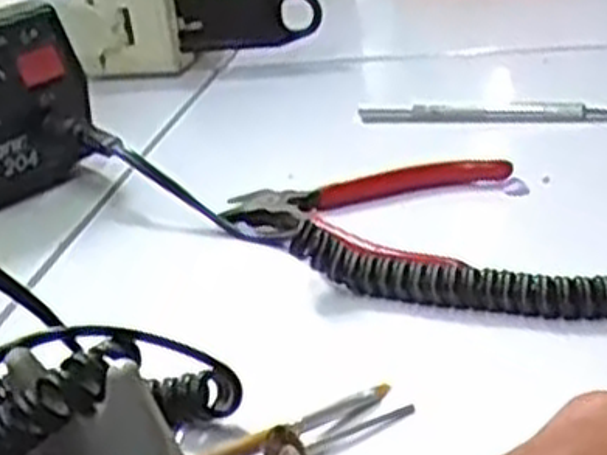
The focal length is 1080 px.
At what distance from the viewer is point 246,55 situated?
673mm

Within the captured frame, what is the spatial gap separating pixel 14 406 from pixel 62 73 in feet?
0.833

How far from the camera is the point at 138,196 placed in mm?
508

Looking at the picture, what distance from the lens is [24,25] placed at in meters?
0.517

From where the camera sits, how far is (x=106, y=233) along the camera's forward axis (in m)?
0.503

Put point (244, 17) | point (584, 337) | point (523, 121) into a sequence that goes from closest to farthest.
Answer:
point (584, 337) → point (523, 121) → point (244, 17)

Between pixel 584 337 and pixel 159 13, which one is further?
pixel 159 13

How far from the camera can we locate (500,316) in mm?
375

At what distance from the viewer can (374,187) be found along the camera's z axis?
1.552ft

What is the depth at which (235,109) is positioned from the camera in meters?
0.688

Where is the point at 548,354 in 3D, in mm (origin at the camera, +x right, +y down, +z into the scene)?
(86, 44, 369)

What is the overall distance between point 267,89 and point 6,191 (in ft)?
0.656

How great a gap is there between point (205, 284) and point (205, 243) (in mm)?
20

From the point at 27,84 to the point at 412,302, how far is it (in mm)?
228

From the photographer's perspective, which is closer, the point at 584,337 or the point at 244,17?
the point at 584,337

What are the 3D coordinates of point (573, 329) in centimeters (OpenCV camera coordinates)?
(9.3, 3.5, 36.4)

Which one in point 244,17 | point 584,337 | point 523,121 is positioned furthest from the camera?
point 244,17

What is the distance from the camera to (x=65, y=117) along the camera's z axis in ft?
1.747

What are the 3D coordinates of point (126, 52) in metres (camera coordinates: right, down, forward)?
(-0.104, -0.103, 0.675)

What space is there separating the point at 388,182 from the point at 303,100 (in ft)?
0.704

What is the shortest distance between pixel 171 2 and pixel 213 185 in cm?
11.5

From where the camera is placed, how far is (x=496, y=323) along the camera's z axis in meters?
0.376
